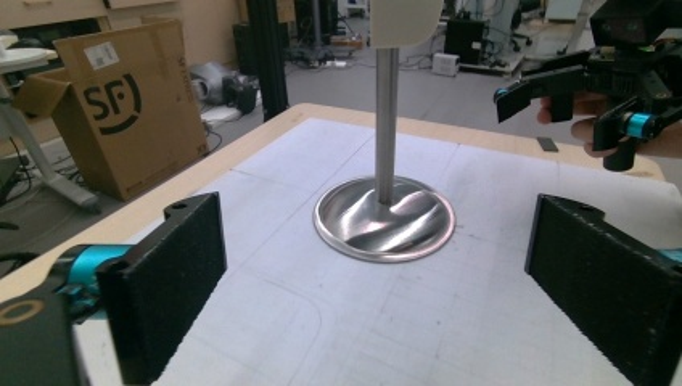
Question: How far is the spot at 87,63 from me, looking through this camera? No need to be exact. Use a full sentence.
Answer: From where the picture was taken, the spot at 87,63 is about 1.3 m away.

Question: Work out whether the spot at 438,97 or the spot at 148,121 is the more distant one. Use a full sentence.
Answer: Of the pair the spot at 438,97 and the spot at 148,121, the one farther out is the spot at 438,97.

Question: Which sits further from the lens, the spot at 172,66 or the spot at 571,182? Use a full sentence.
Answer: Comparing how far the spot at 571,182 and the spot at 172,66 are from the camera, the farther is the spot at 172,66.

